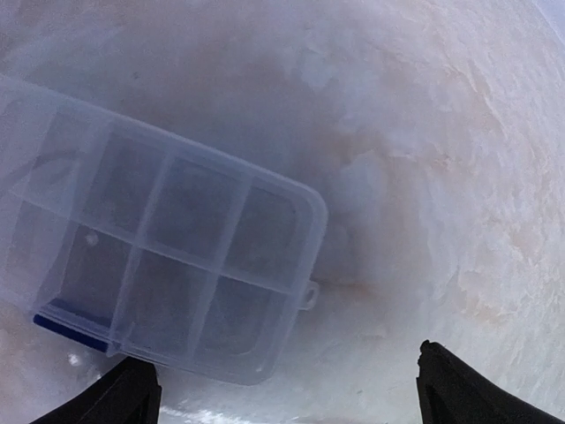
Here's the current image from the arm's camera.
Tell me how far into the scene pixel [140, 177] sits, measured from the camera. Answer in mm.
98 mm
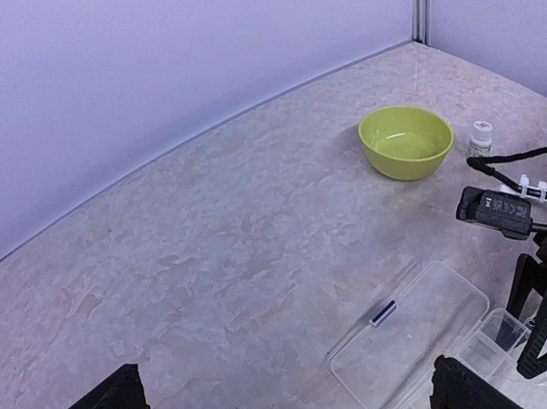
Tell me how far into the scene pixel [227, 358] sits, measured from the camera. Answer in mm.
280 mm
